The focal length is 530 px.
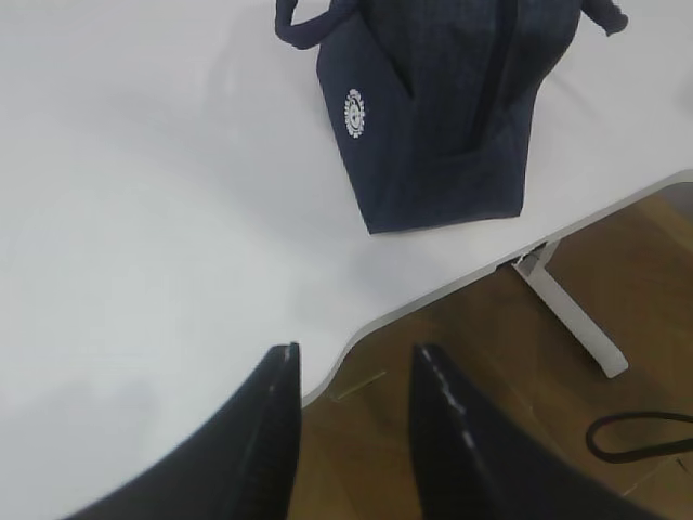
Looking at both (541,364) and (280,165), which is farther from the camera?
(541,364)

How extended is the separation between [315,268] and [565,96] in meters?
0.296

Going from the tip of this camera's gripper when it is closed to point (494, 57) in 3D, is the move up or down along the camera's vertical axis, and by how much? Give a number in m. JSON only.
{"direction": "up", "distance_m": 0.134}

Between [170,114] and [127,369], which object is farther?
[170,114]

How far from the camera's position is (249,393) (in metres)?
0.093

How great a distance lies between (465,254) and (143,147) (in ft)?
0.901

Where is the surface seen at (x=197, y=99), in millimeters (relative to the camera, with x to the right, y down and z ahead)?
(-135, -129, 483)

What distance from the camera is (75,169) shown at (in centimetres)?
42.8

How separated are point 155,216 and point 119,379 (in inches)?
5.04

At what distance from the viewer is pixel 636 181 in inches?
17.04

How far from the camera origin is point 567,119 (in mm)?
477

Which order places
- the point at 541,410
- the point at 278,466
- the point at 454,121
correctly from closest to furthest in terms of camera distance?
the point at 278,466 < the point at 454,121 < the point at 541,410

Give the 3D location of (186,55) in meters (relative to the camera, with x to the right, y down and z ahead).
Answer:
(-0.156, -0.182, 0.523)

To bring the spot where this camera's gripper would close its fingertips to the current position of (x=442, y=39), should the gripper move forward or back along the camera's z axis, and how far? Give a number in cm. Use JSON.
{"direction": "forward", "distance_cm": 15.7}

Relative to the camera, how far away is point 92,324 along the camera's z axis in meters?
0.346

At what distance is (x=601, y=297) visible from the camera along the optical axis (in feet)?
3.886

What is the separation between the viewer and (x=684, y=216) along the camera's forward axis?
132.4 cm

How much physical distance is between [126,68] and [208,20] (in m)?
0.108

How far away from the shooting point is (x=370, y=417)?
3.352 ft

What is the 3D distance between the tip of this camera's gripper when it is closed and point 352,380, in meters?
0.973

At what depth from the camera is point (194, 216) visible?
40.1 centimetres

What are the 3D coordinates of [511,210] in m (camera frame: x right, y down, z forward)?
(0.123, -0.024, 0.399)

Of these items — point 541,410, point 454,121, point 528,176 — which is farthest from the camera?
point 541,410

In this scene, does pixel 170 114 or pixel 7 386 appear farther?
pixel 170 114

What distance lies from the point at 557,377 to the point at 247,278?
89.8 cm

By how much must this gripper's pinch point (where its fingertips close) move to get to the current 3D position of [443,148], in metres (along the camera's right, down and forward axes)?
(0.056, -0.092, 0.202)

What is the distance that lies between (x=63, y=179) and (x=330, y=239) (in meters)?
0.218
